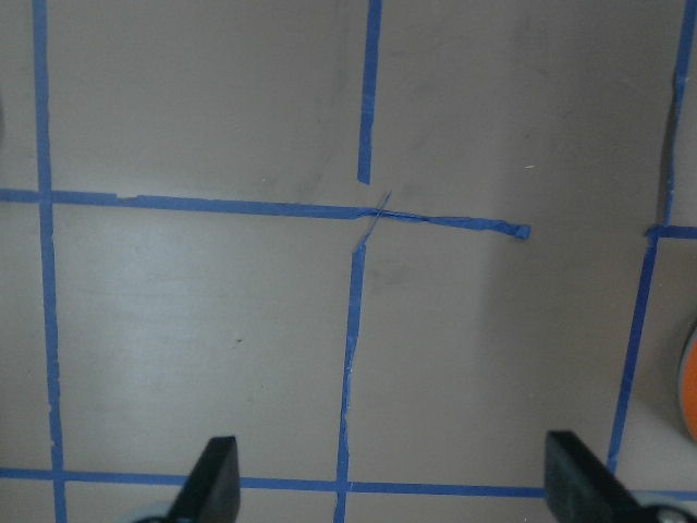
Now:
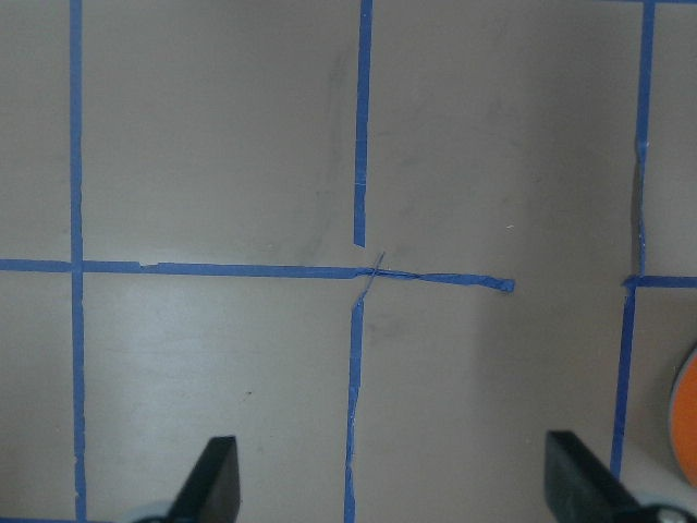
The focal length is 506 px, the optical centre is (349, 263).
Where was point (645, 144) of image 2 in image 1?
[684, 79]
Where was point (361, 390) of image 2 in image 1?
[359, 340]
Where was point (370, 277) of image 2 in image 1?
[374, 218]
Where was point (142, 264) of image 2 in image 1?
[119, 196]
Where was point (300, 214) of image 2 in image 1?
[298, 144]
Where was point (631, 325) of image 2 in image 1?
[649, 278]
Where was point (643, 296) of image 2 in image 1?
[665, 248]
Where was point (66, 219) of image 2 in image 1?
[31, 142]
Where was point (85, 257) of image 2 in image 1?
[54, 187]
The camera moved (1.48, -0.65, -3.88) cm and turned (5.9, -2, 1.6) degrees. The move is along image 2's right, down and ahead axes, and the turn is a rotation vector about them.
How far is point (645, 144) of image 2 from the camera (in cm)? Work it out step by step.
Match in image 1: (684, 79)
Lens distortion: small
With the camera's turn undone = (684, 79) rotated by (-5.9, 2, -1.6) degrees = (694, 123)
Disparity in x = 694 − 645 = 49 px
Pixels from centre = 694 − 349 = 345 px
Depth = (focal length × move right − pixels from centre × move ahead) / disparity = (506 × 1.48 − 345 × (-3.88)) / 49 = (748.88 − (-1338.6)) / 49 = 2087.48 / 49 = 42.6 cm
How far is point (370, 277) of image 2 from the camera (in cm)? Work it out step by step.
Match in image 1: (374, 218)
Lens distortion: small
With the camera's turn undone = (374, 218) rotated by (-5.9, 2, -1.6) degrees = (391, 269)
Disparity in x = 391 − 370 = 21 px
Pixels from centre = 391 − 349 = 42 px
Depth = (focal length × move right − pixels from centre × move ahead) / disparity = (506 × 1.48 − 42 × (-3.88)) / 21 = (748.88 − (-162.96)) / 21 = 911.84 / 21 = 43.4 cm
